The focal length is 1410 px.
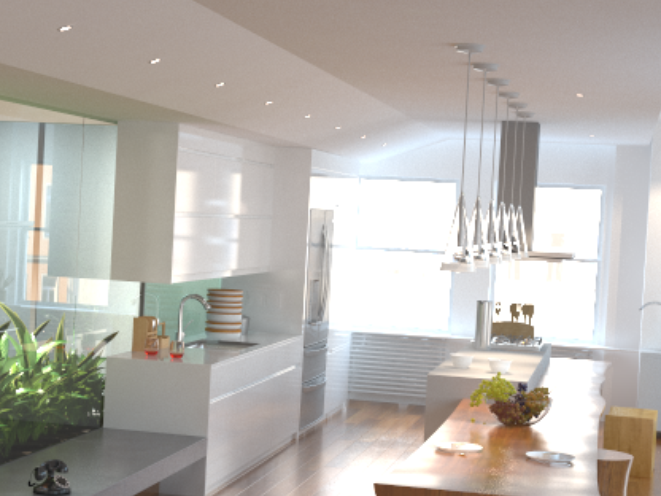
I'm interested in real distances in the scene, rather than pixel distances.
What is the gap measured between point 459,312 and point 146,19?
27.4 ft

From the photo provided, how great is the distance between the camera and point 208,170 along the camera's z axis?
922 centimetres

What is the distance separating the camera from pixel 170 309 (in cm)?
990

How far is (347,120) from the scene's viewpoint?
9.82 m

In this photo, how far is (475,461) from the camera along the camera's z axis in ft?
20.4

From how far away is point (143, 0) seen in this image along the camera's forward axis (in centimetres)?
504

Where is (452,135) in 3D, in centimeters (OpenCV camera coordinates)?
(110, -101, 1277)

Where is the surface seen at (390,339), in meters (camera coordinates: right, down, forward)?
(0.57, 0.87, 13.46)

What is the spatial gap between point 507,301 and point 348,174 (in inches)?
82.3

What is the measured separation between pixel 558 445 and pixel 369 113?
12.0 ft

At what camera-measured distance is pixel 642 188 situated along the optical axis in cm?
1288

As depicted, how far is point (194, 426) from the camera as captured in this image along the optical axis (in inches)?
337

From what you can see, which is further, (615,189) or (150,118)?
(615,189)

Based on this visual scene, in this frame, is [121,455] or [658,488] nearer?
[121,455]

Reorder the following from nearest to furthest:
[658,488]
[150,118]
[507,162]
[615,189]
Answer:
1. [150,118]
2. [658,488]
3. [507,162]
4. [615,189]

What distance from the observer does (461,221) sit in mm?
6164

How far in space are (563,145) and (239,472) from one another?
524 centimetres

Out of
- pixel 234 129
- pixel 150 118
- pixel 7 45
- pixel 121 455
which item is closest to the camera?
pixel 7 45

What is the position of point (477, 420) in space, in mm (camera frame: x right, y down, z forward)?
(780, 917, 7517)

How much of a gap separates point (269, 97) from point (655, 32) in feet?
9.55

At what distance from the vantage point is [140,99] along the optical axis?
6.88 m

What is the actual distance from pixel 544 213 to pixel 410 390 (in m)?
2.08

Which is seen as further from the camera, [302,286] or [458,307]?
[458,307]
